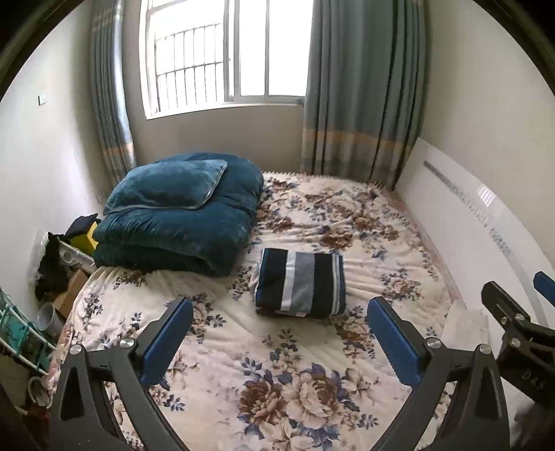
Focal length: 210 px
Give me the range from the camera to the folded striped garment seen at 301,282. 678 millimeters
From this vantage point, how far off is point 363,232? 1011 millimeters
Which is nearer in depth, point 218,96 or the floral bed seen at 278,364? the floral bed seen at 278,364
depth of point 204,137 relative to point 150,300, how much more 757 millimeters
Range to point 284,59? 1181 millimeters
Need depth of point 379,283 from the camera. 801 millimeters
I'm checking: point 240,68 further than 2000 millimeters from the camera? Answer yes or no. no
